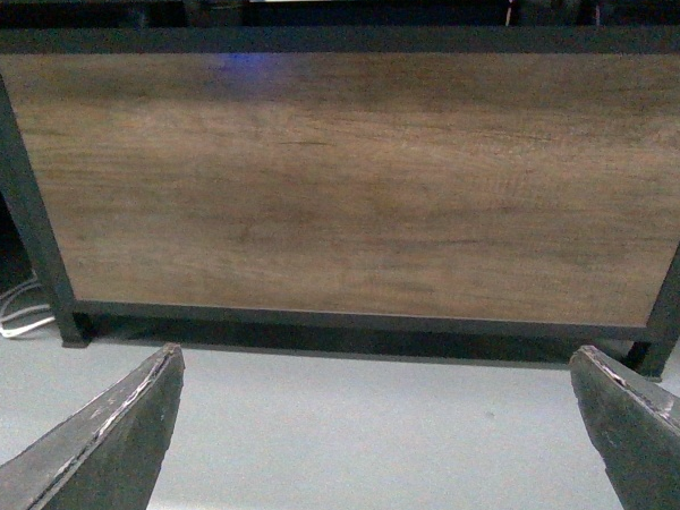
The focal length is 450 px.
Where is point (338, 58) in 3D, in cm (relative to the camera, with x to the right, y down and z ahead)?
(-0.2, -23.4, 53.8)

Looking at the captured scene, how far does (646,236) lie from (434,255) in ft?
0.961

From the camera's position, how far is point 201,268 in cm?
71.5

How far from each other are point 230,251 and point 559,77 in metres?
0.499

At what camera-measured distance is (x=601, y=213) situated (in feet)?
2.019

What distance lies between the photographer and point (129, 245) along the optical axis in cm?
70.2

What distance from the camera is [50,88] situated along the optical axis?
0.583 metres

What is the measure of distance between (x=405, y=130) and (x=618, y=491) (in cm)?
53.1

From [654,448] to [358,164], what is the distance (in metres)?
0.550

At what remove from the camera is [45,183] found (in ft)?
2.149

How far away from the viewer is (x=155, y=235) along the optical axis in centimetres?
68.8

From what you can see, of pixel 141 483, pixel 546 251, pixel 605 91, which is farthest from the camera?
pixel 546 251

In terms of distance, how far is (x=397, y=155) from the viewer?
0.594 m

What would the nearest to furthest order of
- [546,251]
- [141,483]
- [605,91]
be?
[141,483]
[605,91]
[546,251]

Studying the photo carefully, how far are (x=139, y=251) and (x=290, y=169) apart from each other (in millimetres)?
286

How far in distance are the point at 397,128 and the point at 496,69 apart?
133mm

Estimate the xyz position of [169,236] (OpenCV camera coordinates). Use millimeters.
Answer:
(-261, -28, 687)

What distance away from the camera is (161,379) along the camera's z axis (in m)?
0.087

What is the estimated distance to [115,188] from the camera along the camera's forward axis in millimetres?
649

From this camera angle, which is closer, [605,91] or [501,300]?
[605,91]

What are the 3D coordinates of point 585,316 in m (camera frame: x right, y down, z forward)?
(0.387, 0.098, 0.710)

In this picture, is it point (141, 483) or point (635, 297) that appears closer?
point (141, 483)

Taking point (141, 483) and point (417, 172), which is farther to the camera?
point (417, 172)
